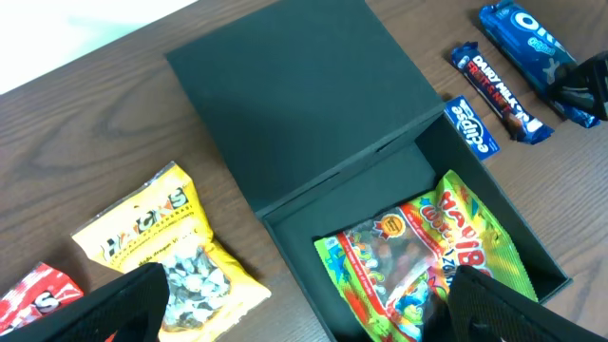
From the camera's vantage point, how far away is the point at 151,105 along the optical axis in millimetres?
358

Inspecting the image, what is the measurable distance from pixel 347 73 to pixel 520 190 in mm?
248

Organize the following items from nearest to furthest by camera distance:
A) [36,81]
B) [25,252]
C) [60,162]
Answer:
[25,252] < [60,162] < [36,81]

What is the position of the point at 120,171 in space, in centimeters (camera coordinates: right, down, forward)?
(-20.5, 0.0, 33.7)

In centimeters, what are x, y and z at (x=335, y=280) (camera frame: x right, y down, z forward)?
(2.9, 10.7, 30.3)

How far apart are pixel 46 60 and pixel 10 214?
0.179m

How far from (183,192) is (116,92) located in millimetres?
171

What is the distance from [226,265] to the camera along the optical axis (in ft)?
0.947

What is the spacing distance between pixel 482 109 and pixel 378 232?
0.683ft

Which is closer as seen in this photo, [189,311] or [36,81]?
[189,311]

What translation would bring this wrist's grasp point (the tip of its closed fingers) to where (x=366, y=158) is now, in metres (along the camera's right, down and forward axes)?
(0.056, -0.046, 0.190)

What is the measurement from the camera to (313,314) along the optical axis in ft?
1.022

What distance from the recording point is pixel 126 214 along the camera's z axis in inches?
11.13

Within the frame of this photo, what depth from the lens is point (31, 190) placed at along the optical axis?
32.7 cm

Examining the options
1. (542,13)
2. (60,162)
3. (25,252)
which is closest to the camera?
(25,252)

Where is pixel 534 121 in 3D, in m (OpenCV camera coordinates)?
(0.261, -0.058, 0.350)

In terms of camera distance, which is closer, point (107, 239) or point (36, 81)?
point (107, 239)

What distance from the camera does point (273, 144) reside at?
0.876 feet

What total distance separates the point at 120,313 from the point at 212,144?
291mm

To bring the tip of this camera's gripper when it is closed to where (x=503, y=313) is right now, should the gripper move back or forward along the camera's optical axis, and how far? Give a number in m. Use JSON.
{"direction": "back", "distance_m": 0.025}

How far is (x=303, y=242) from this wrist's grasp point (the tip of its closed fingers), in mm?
232

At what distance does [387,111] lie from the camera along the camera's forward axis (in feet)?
0.918

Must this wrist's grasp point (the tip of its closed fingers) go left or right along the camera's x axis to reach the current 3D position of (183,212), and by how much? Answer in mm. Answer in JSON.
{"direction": "left", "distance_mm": 113}

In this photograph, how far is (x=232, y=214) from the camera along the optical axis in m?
0.332

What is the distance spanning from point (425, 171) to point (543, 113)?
180 millimetres

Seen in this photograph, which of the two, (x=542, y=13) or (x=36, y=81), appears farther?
(x=542, y=13)

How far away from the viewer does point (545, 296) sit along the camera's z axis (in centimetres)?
24.8
